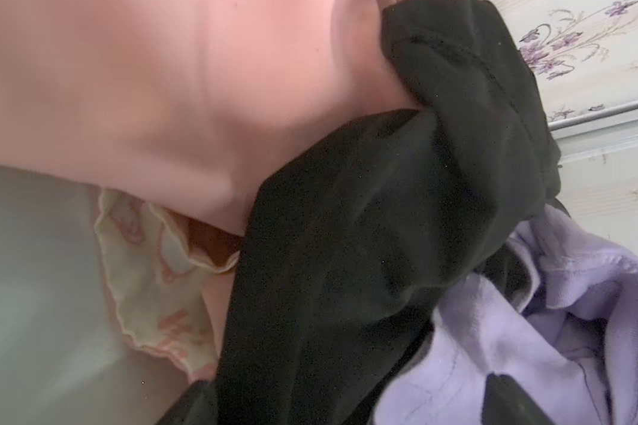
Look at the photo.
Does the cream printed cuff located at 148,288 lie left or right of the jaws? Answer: That's left.
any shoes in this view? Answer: No, none visible.
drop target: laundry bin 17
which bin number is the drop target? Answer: The drop target is laundry bin 17.
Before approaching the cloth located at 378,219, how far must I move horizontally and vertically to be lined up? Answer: Adjust 0.8 centimetres right and 2.3 centimetres up.
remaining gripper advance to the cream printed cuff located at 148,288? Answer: Approx. 3.0 centimetres.
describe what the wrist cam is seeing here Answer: Several pieces of fabric are bunched together close to the camera, in pink, black, lavender and a cream print. They sit against a plain pale surface on the left, and a white surface with purple flowers shows in the top right corner. Dark gripper tips poke in along the bottom edge.
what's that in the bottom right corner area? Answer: It's a crumpled piece of lavender fabric, probably a garment.
